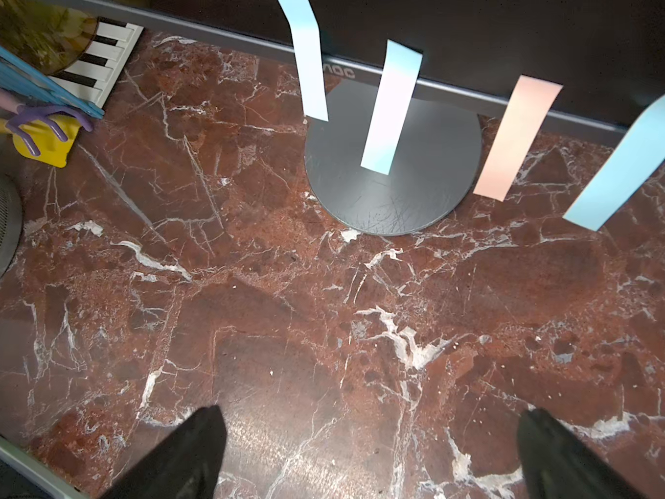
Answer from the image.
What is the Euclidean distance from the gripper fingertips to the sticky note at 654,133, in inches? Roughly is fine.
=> 7in
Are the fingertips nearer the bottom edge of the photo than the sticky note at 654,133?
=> yes
